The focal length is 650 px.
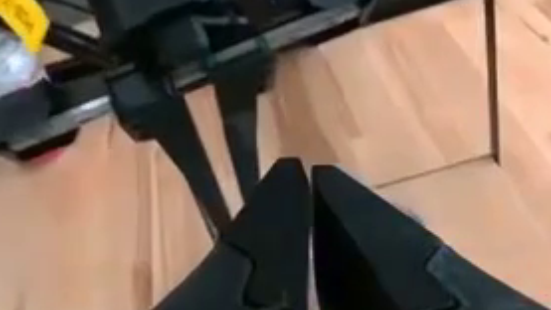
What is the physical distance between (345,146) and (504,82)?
0.498 feet

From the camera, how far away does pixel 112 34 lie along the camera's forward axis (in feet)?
0.842

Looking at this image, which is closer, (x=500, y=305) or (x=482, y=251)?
(x=500, y=305)

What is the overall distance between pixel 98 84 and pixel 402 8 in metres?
0.466

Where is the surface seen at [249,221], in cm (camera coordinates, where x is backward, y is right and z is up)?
(-8.1, -0.3, -0.8)

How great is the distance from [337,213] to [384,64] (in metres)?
0.556

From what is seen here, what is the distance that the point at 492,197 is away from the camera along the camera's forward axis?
16.77 inches

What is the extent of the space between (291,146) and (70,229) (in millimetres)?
203

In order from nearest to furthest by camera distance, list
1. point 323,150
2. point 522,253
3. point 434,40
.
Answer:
point 522,253 → point 323,150 → point 434,40

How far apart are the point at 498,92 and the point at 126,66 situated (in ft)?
1.262

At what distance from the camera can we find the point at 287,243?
7.5 cm

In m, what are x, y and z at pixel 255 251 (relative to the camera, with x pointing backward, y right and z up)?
(-0.073, -0.002, -0.010)

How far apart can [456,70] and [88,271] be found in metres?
0.364

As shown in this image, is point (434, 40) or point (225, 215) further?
point (434, 40)

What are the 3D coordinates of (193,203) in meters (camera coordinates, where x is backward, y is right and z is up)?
(-0.547, -0.068, -0.039)

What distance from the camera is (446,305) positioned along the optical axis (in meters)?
0.063

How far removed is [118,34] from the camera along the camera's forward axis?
259 millimetres

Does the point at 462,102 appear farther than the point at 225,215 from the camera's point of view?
Yes

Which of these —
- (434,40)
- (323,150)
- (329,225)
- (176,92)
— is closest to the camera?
(329,225)

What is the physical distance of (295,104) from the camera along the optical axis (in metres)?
0.612

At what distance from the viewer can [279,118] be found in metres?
0.603

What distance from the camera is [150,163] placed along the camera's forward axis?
0.599 m

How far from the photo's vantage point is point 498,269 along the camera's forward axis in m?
0.388
